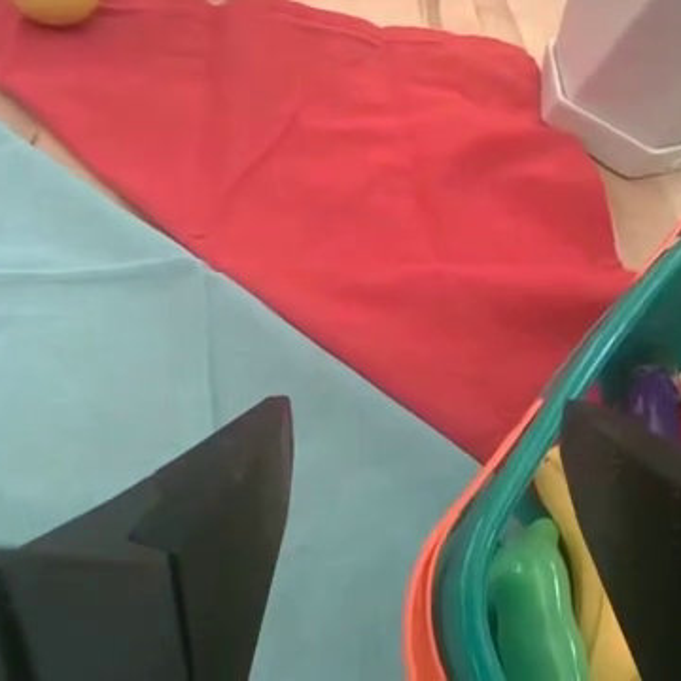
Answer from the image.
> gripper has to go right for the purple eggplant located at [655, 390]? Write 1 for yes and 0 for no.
1
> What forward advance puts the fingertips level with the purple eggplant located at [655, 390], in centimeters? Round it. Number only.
15
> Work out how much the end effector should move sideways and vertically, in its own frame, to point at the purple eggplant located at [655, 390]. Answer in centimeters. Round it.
right by 11, down by 6
